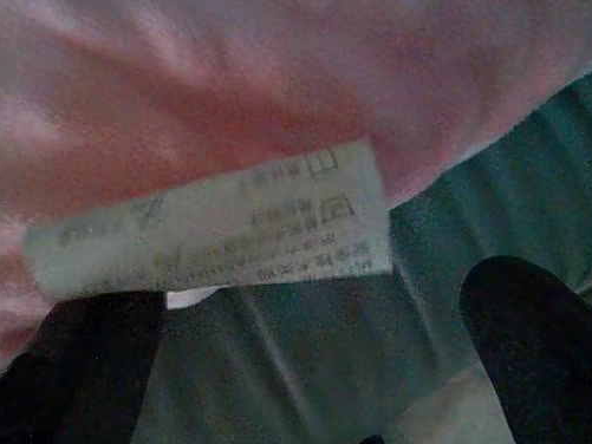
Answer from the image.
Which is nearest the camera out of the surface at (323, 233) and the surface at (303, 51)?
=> The surface at (323, 233).
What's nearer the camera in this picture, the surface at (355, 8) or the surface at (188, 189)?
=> The surface at (188, 189).
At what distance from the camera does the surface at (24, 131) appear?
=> 9.6 cm.
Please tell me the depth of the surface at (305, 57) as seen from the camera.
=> 11.2 cm.
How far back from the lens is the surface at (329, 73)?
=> 11.5 cm.
